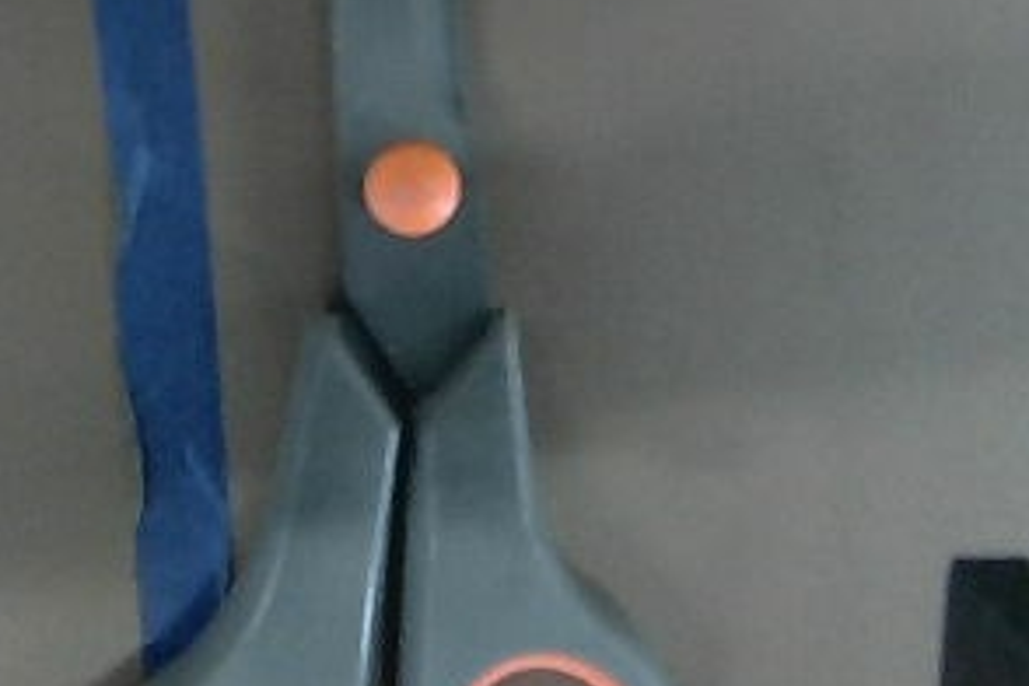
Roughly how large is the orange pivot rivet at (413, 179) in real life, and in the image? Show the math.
True size ≈ 1.0 cm
Endpoints: (413, 141), (413, 236)
Size in the image = 236 - 141 = 95 px
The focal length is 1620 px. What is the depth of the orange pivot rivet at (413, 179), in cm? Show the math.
Distance = focal length × true size / size in the image = 1620 × 1.0 / 95 = 17.1 cm
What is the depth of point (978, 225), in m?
0.182
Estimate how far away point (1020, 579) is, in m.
0.141
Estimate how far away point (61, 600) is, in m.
0.182
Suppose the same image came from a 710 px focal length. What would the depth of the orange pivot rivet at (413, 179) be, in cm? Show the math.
Distance = focal length × true size / size in the image = 710 × 1.0 / 95 = 7.5 cm
